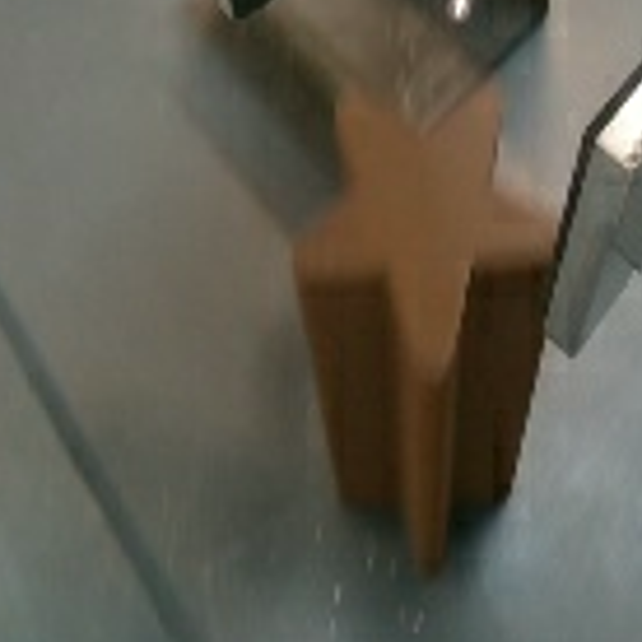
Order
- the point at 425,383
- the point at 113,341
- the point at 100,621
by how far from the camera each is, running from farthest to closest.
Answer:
the point at 113,341
the point at 100,621
the point at 425,383

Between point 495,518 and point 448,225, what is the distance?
103 millimetres

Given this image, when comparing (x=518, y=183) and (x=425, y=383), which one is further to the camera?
(x=518, y=183)

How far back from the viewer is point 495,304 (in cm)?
14.6

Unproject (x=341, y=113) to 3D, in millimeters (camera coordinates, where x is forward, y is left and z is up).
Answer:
(155, -5, 34)

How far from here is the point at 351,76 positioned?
28.5 centimetres

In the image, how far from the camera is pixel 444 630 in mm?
210

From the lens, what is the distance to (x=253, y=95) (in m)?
0.298

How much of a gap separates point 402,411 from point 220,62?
18.1cm

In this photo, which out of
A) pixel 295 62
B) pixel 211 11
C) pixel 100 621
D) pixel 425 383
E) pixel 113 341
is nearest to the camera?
pixel 425 383

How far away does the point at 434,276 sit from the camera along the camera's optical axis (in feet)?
0.449

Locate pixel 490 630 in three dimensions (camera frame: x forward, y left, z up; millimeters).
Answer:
(209, -49, -66)

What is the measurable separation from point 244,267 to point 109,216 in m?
0.058

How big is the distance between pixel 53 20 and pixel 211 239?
0.126m

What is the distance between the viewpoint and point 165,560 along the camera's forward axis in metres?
0.229

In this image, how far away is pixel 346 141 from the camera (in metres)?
0.152

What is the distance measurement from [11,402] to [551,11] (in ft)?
0.774

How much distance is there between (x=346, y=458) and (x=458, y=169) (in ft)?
0.256

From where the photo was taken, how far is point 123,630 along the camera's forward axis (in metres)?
0.202

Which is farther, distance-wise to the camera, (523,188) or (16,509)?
(523,188)

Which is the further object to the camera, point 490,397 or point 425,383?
point 490,397

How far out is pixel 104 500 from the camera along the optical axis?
23.9 centimetres

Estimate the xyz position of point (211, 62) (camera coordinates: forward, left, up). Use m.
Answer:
(0.308, 0.046, 0.083)
